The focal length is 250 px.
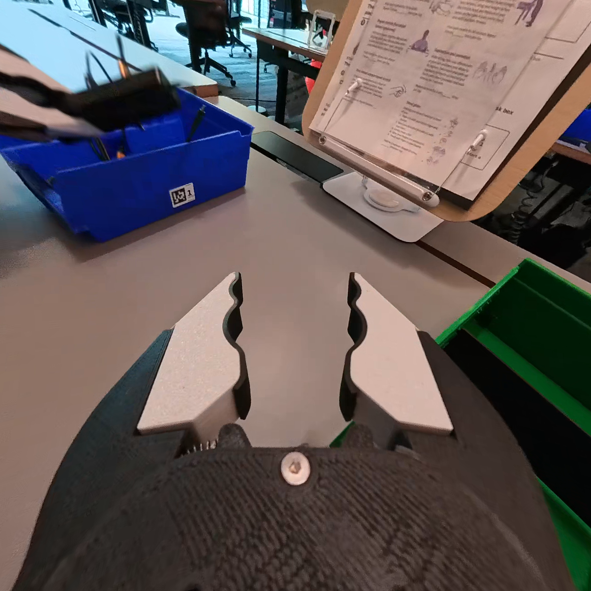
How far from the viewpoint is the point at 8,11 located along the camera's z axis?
973mm

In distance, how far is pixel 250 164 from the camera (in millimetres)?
541

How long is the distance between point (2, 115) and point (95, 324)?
225 mm

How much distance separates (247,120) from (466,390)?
82.8 cm

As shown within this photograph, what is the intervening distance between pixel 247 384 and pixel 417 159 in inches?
15.47

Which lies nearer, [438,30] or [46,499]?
[46,499]

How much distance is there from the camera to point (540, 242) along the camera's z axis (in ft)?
5.243

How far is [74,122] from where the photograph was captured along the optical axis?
11.59 inches

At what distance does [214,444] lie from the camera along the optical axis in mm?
69

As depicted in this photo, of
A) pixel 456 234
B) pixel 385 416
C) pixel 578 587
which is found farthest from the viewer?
pixel 456 234

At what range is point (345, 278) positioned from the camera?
1.206ft

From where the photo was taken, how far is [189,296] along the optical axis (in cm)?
30.7

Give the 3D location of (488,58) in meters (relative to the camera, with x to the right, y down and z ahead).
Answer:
(0.231, -0.284, 0.297)

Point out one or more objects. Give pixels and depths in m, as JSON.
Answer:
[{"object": "printed sheet", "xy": [432, 80], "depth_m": 0.329}, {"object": "square code sticker", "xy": [181, 195], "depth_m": 0.385}, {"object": "green bin", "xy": [524, 323], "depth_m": 0.307}, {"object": "grey table", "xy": [287, 230], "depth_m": 0.417}, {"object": "blue bin", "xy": [137, 182], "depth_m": 0.318}, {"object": "wooden document stand", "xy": [313, 111], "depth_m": 0.422}]

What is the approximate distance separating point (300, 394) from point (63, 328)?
0.839 ft

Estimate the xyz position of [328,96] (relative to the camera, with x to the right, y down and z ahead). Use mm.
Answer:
(54, -322, 401)

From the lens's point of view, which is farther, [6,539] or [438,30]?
[438,30]

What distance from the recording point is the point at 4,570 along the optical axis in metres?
0.158
